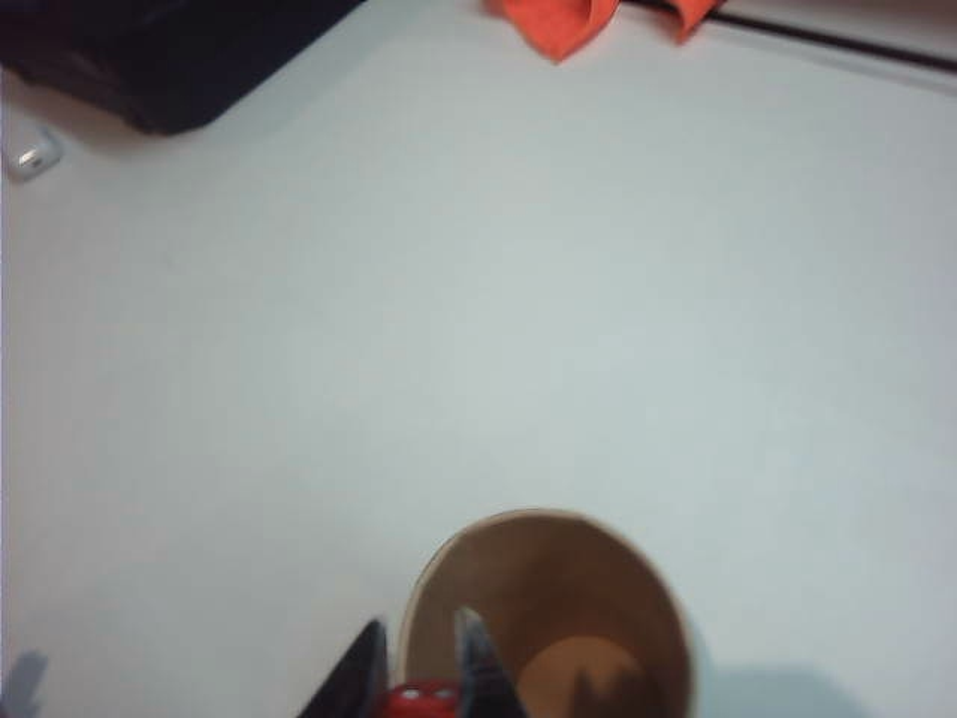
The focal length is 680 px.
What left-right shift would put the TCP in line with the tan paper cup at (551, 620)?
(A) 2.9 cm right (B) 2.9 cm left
A
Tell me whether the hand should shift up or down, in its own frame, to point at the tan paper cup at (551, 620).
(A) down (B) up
A
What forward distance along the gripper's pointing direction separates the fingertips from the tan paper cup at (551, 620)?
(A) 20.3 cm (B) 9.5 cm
B
